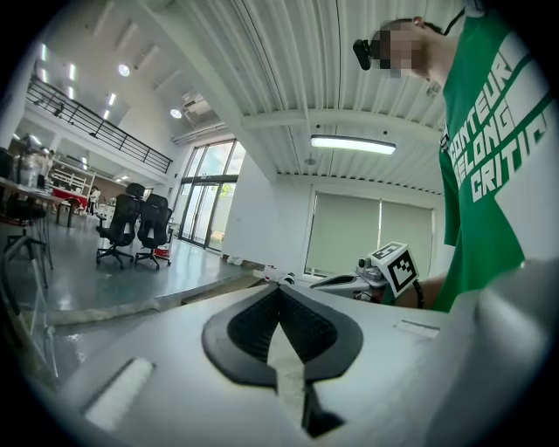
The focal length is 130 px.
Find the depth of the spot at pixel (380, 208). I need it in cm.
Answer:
293.7 cm.
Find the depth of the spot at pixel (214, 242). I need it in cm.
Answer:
423.0 cm.
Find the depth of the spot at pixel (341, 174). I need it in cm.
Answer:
292.2 cm.
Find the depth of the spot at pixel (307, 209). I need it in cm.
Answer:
328.4 cm.
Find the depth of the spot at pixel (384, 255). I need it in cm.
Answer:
19.5 cm.
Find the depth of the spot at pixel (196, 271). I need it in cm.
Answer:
212.0 cm.
